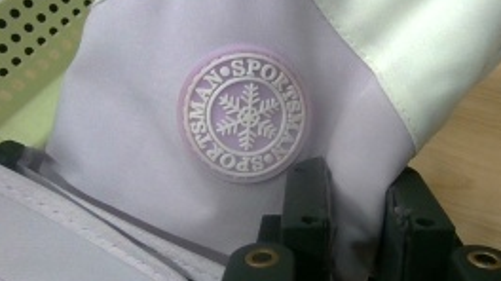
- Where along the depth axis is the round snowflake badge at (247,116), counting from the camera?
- 91 mm
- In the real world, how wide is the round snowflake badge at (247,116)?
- 27 mm
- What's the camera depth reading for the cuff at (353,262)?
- 95 mm
